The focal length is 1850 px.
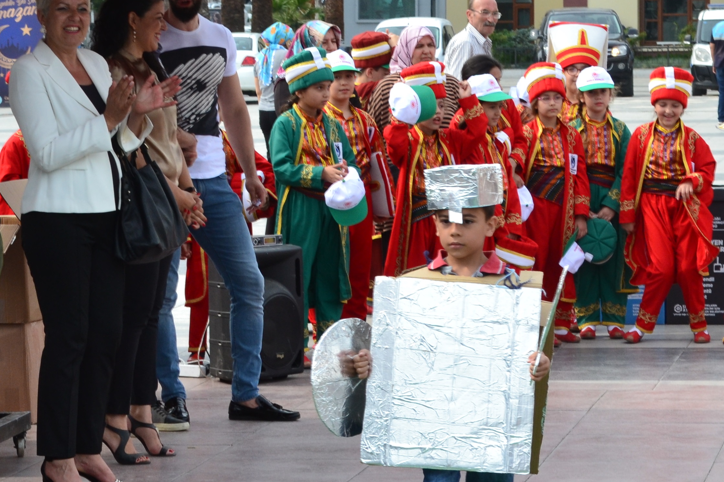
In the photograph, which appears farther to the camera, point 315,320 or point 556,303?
point 315,320

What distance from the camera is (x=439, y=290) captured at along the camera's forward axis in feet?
17.5

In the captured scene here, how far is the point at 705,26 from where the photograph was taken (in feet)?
141

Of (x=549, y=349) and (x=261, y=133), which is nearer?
(x=549, y=349)

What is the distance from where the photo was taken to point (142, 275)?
7.53 meters

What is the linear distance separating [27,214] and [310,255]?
12.7ft

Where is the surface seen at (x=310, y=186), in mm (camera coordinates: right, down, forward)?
(-287, -304, 10445)

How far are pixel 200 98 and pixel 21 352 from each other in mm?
1390

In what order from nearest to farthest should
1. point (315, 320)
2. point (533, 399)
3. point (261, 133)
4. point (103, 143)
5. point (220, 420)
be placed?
point (533, 399), point (103, 143), point (220, 420), point (315, 320), point (261, 133)

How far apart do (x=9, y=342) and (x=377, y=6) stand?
37.8 metres

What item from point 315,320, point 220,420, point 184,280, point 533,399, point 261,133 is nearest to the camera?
point 533,399

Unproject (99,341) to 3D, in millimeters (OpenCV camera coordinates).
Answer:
(-1024, 392, 7232)

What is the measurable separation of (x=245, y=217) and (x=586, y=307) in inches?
145

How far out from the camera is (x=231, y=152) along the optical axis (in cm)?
1053

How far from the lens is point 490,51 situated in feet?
43.9

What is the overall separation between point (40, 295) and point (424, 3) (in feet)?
127

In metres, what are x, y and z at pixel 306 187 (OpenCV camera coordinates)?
(-0.31, -0.30, 10.46)

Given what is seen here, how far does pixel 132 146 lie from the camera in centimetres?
711

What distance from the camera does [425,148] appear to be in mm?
10947

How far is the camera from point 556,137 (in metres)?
11.5

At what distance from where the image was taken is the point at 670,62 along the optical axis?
172 ft

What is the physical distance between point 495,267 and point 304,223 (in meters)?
5.33
